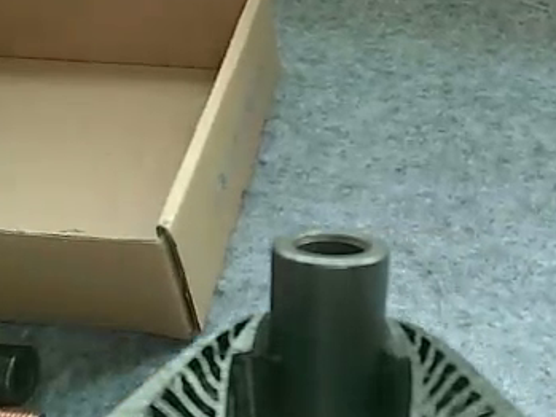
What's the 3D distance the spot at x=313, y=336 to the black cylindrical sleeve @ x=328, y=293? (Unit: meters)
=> approx 0.007 m
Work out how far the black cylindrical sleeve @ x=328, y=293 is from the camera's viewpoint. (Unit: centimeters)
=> 10.8 cm from the camera.
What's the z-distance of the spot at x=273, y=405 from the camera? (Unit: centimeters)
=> That's 11.7 cm.
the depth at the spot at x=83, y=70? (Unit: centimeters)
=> It's roughly 35.8 cm from the lens.
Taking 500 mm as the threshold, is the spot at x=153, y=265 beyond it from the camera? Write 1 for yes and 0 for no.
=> 0
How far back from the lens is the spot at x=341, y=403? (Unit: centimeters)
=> Estimated at 11.3 cm.
